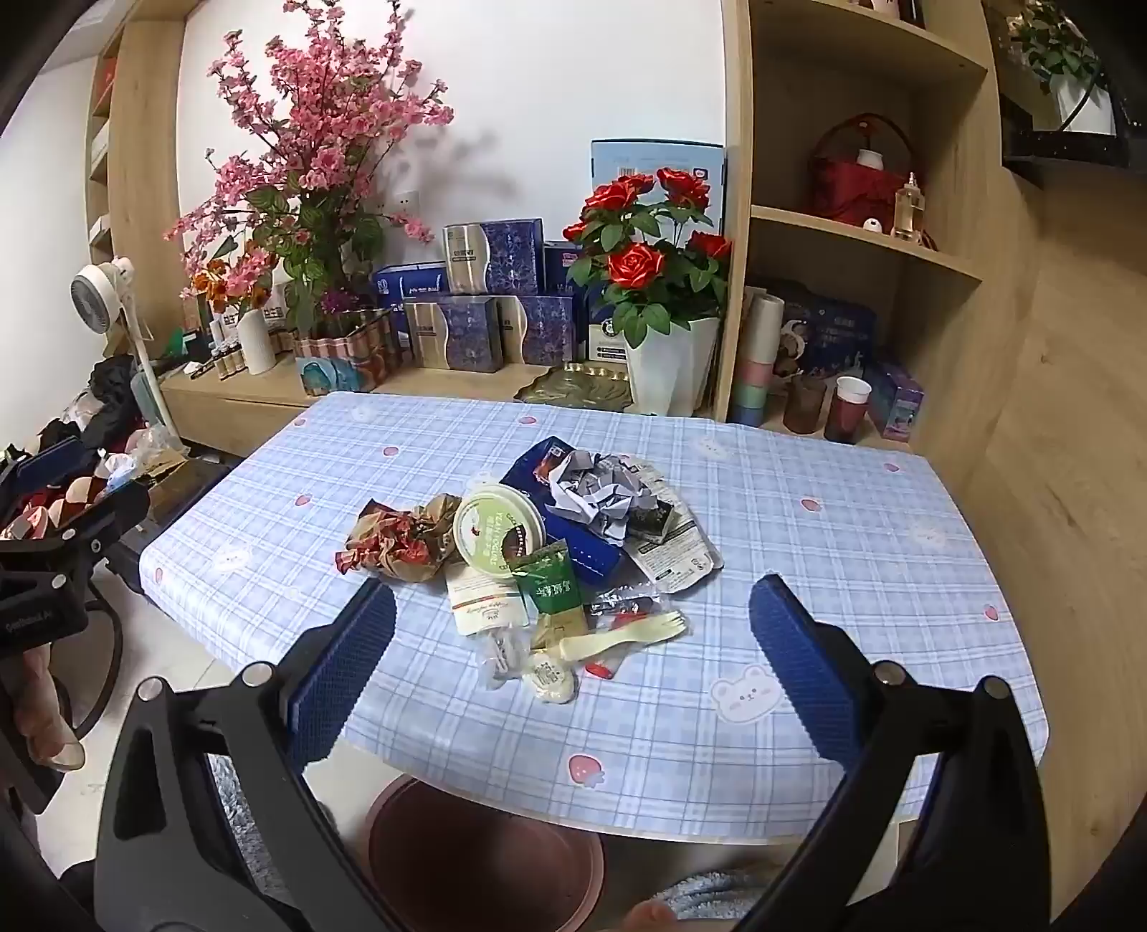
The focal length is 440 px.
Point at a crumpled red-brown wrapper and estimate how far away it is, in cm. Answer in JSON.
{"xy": [402, 538], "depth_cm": 39.7}
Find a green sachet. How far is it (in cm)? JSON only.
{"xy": [549, 585], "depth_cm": 36.6}
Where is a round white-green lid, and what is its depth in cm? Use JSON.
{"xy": [499, 530], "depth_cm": 37.7}
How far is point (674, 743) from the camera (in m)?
0.288
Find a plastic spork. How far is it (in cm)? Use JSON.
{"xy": [617, 639], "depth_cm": 35.7}
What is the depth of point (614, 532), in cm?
40.1
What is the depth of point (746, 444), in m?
0.648
